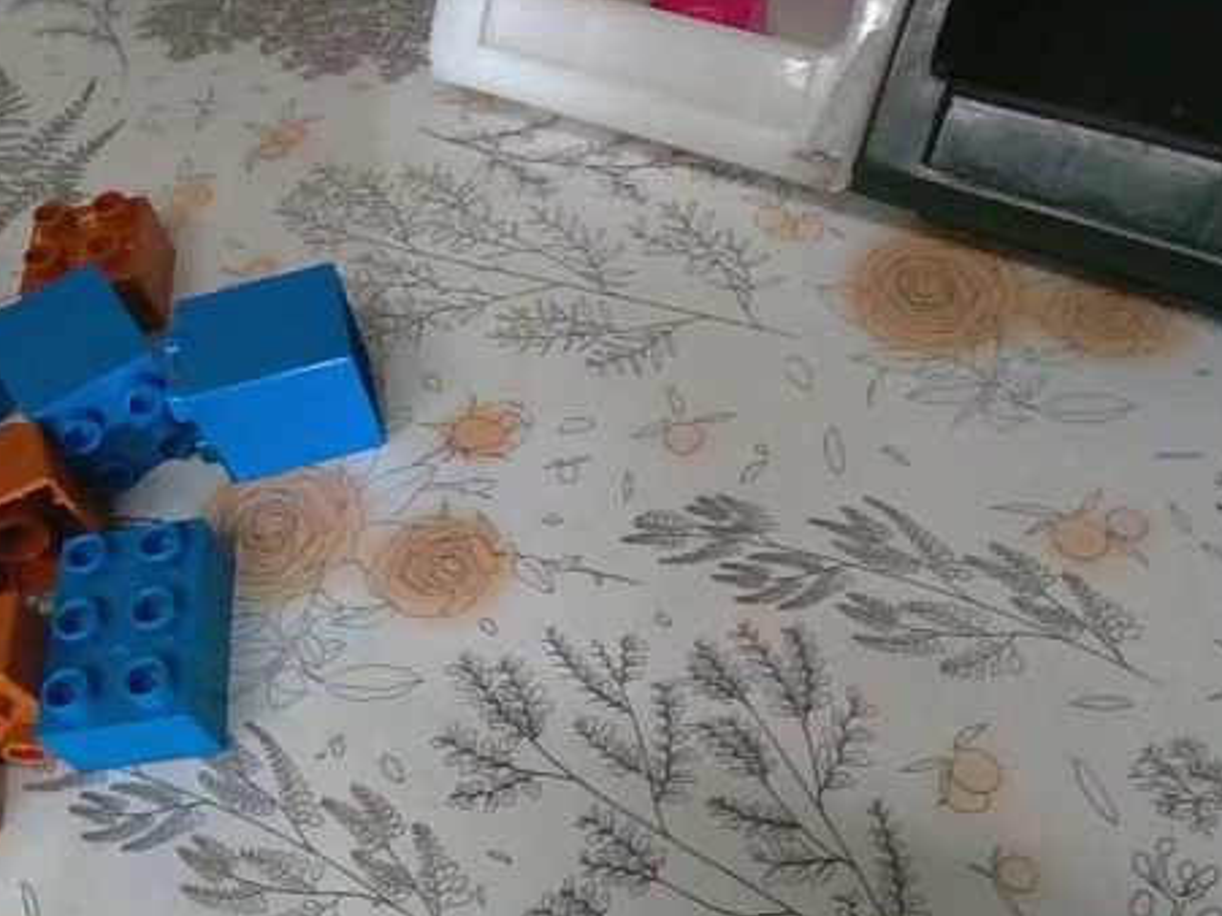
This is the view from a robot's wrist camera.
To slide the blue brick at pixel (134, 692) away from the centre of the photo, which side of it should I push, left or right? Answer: right
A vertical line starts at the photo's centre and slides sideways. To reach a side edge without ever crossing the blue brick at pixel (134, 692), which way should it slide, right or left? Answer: right
